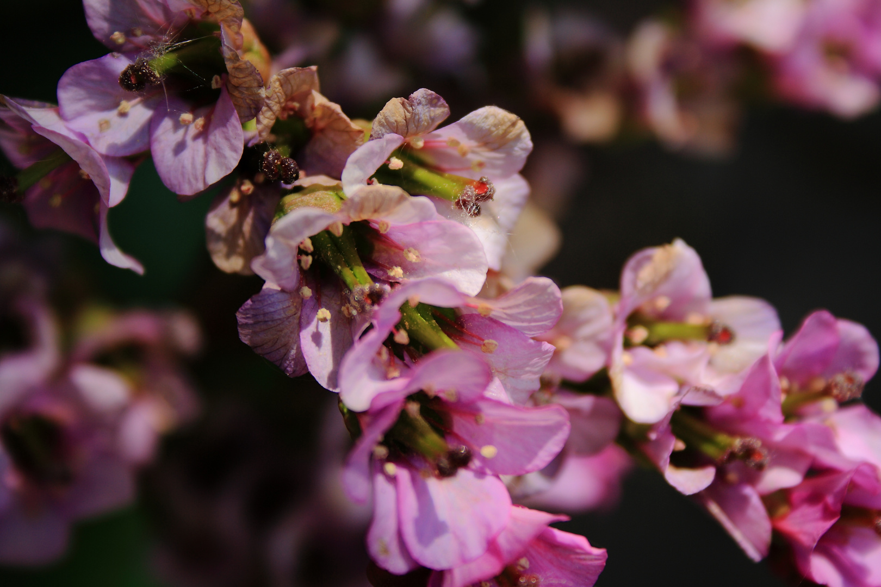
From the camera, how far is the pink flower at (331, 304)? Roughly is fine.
Approx. 0.08 meters
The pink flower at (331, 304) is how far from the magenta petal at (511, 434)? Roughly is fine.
Approx. 0.02 meters
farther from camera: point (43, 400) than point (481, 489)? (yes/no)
Yes
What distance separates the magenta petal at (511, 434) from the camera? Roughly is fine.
Approx. 0.08 meters
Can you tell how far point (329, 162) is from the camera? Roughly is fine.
Approx. 0.08 meters
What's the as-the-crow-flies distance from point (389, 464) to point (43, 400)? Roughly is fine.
Approx. 0.05 meters
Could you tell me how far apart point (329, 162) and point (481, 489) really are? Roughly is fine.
Approx. 0.03 meters
